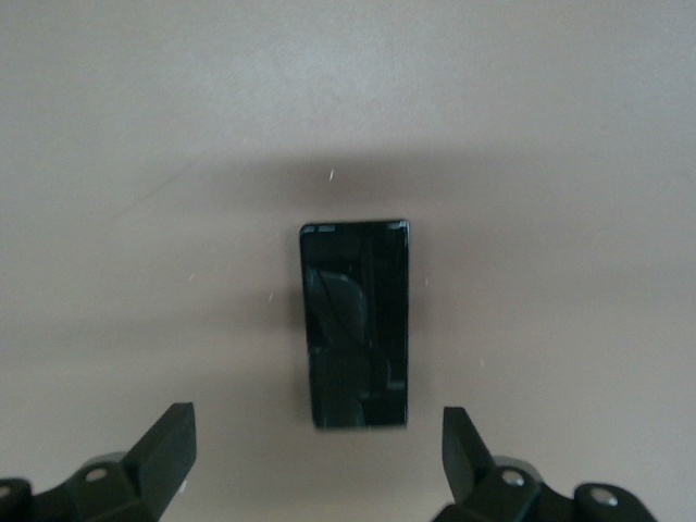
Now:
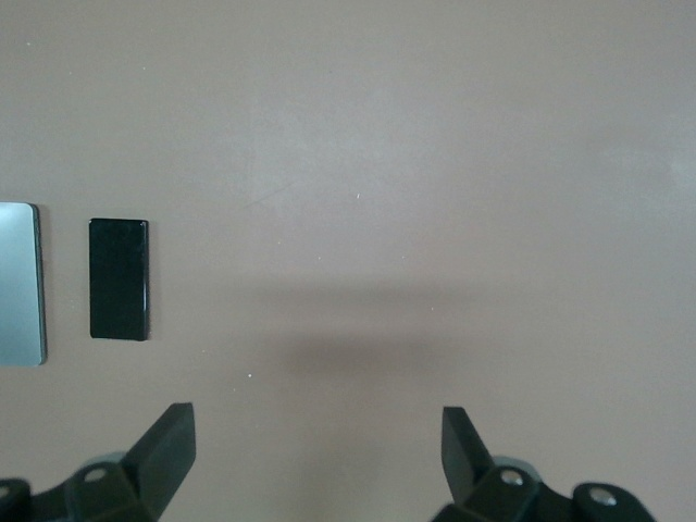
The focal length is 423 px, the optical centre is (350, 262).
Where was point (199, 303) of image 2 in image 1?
[64, 399]
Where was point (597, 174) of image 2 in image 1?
out of view
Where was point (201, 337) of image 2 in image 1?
[83, 449]
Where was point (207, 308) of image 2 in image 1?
[80, 404]
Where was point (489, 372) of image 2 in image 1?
[579, 455]
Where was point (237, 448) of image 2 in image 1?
out of view
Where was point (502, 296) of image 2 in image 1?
[608, 337]
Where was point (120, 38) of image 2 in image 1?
out of view
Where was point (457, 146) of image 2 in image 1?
[530, 54]
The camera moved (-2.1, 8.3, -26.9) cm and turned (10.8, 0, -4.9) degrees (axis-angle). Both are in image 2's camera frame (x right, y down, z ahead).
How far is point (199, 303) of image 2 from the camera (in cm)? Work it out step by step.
Same point in image 1: (64, 399)
Lens distortion: small
Without the rotation = (64, 399) rotated by (-10.8, 0, 4.9) degrees = (26, 466)
Shift in x = 26 - 199 = -173 px
Pixels from centre = 26 - 350 = -324 px
Depth = (focal length × move right - pixels from centre × move ahead) / shift = (423 × (-2.1) - (-324) × (-26.9)) / (-173) = (-888.3 - 8715.6) / (-173) = -9603.9 / (-173) = 55.5 cm
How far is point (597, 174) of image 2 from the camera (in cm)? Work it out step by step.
Same point in image 1: out of view, so can't triangulate
Depth by eye ≈ 54.2 cm
